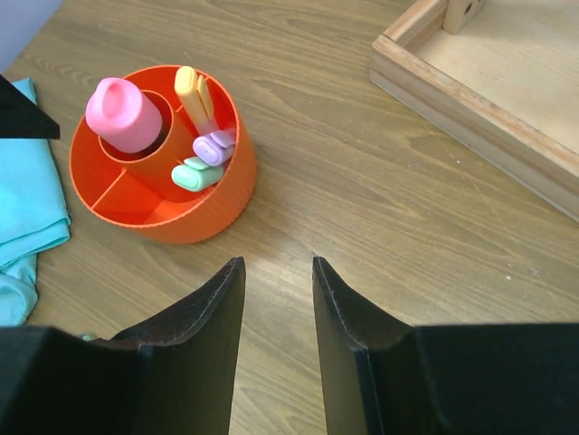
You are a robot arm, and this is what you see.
Prompt: In this picture, how far from the camera is the point at <524, 163> (inches)? Roughly is fine.
Response: 12

Prompt: Work out how far the point at <218, 106> is from the camera's viewpoint. Report lengths in inches. Roughly is fine.
Response: 12

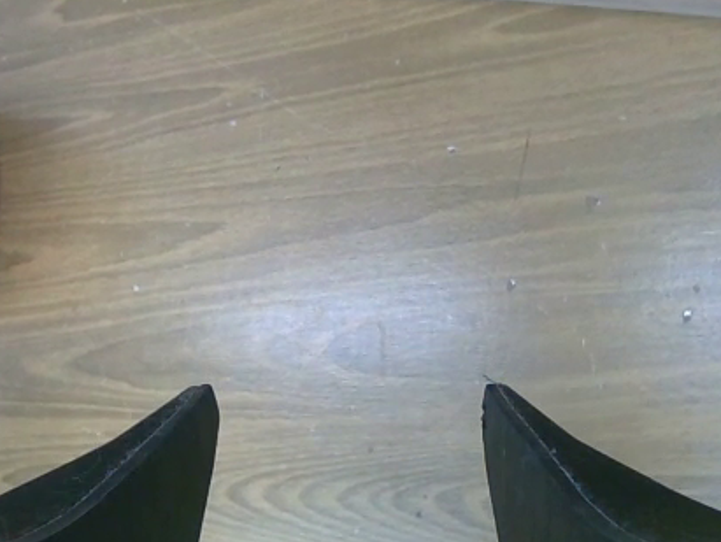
Prompt: In this picture, how far from the camera is the point at <378, 349> (inches)? Roughly is fine.
Response: 12

Prompt: Work out how far the point at <130, 327> is from the camera's viewpoint. Report lengths in inches. Roughly is fine.
Response: 15

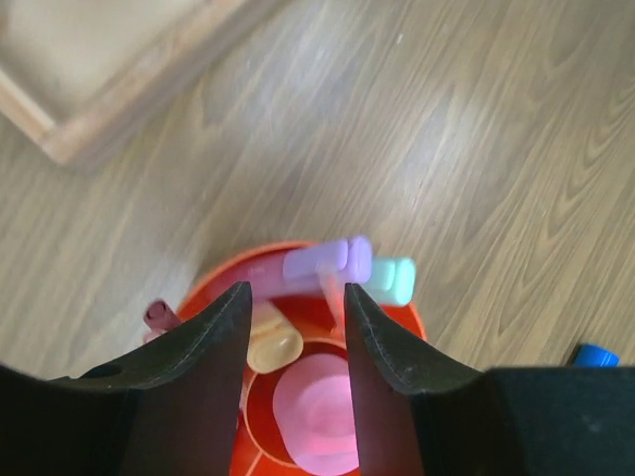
Prompt: In this picture, how far from the camera is the point at <462, 248> (inches)? Roughly is fine.
Response: 13

Prompt: Work out how far the point at <136, 11> is from the camera's viewpoint. Report lengths in inches. Roughly is fine.
Response: 11

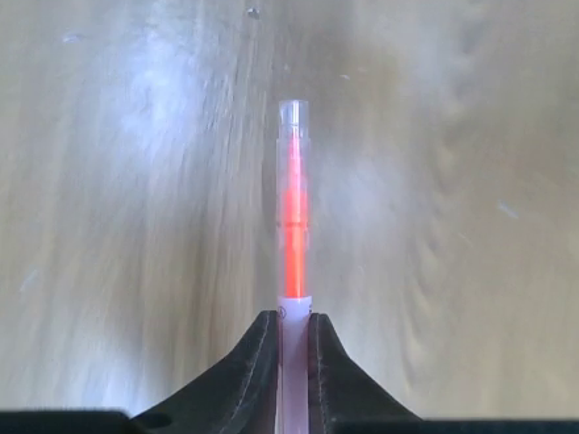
Prompt: In this picture, how far from the camera is the point at <273, 21> (inches)? Roughly is fine.
Response: 9

Prompt: Work out how far the point at <444, 287> is from the camera's viewpoint. Report lengths in inches. Roughly is fine.
Response: 9

